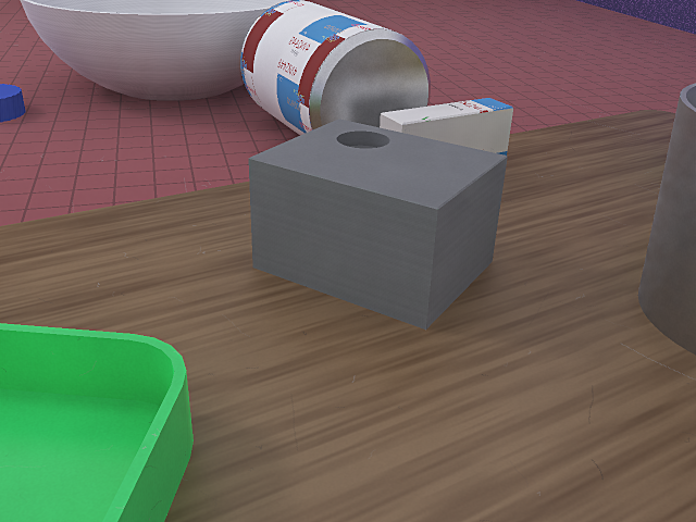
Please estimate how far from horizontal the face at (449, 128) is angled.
90°.
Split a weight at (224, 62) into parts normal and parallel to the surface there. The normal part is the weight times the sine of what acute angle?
35°.
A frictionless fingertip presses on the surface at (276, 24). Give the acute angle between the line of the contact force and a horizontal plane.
50°.
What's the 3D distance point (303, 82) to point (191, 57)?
12 cm.
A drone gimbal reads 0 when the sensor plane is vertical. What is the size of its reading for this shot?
28°.
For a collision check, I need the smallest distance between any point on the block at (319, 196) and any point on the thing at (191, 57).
16 cm.
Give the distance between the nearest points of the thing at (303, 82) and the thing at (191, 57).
1 cm.
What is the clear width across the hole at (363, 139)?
2 cm.
